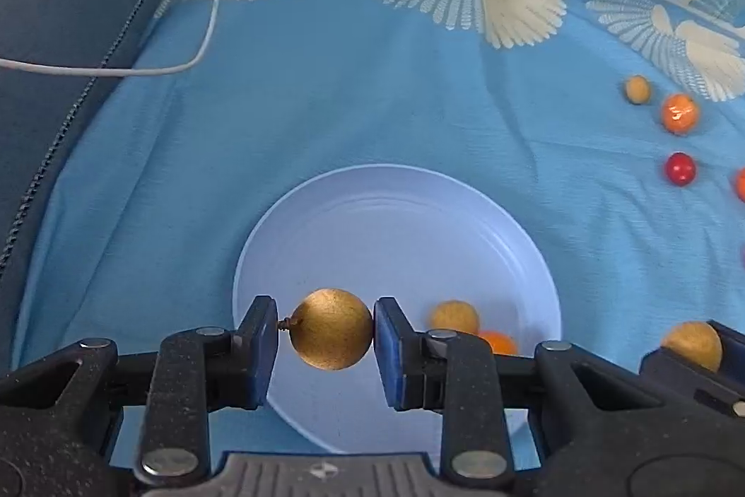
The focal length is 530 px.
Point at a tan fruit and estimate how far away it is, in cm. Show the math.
Position in the image: (329, 326)
Edge pixels: (304, 359), (359, 299)
Apparent size = √((359 - 304)² + (359 - 299)²) = 81 px
Physical size ≈ 2.2 cm
Distance = focal length × physical size / apparent size = 530 × 2.2 / 81 = 14.4 cm
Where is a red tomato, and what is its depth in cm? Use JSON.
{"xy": [678, 167], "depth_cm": 38.8}
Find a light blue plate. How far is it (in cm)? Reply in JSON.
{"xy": [407, 234], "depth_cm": 34.0}
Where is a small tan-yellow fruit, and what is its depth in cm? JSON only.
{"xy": [690, 339], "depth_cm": 14.5}
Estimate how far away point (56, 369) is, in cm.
8.2
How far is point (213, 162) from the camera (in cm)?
36.6
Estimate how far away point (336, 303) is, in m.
0.141
